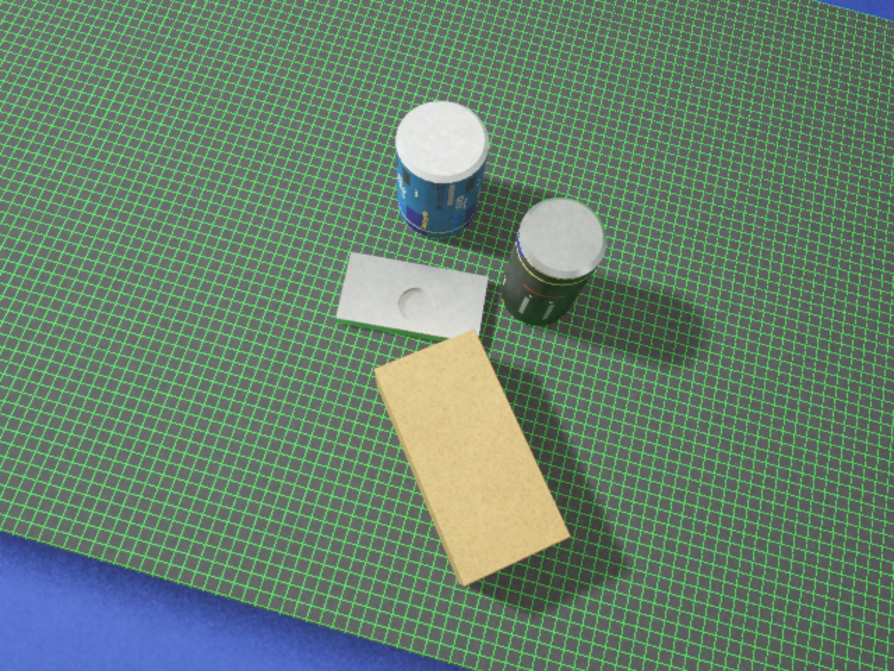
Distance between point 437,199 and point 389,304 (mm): 102
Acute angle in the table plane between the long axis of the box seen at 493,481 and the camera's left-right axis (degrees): 67
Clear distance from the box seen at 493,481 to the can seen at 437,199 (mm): 108
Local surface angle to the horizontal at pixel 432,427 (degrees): 0
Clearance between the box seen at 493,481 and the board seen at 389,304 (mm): 4
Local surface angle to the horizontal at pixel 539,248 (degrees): 1
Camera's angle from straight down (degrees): 17
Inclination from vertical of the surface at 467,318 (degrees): 90
